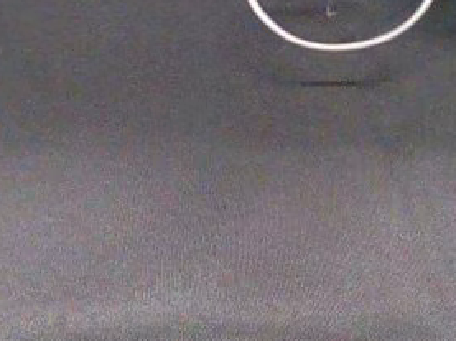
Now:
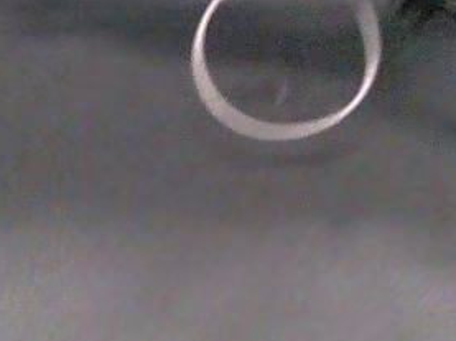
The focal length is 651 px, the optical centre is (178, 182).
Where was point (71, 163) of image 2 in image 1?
[98, 82]
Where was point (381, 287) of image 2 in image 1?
[437, 220]
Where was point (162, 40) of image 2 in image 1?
out of view
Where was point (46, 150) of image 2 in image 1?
[71, 68]
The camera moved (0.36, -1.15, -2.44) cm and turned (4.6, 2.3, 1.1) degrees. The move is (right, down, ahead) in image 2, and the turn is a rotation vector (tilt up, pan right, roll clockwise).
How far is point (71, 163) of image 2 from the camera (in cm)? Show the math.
Match in image 1: (98, 82)
Lens distortion: small
Without the rotation = (98, 82) rotated by (-4.6, -2.3, -1.1) degrees = (71, 136)
Disparity in y = 136 − 163 = -27 px
Pixels from centre = 136 − 182 = -46 px
Depth = (focal length × move down − pixels from centre × move ahead) ÷ disparity = (651 × (-1.15) − (-46) × (-2.44)) ÷ (-27) = (-748.65 − 112.24) ÷ (-27) = -860.89 ÷ (-27) = 31.9 cm
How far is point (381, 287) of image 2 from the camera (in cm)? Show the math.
Match in image 1: (437, 220)
Lens distortion: small
Without the rotation = (437, 220) rotated by (-4.6, -2.3, -1.1) degrees = (410, 267)
Disparity in x = 410 − 381 = 29 px
Pixels from centre = 410 − 178 = 232 px
Depth = (focal length × move right − pixels from centre × move ahead) ÷ disparity = (651 × 0.36 − 232 × (-2.44)) ÷ 29 = (234.36 − (-566.08)) ÷ 29 = 800.44 ÷ 29 = 27.6 cm
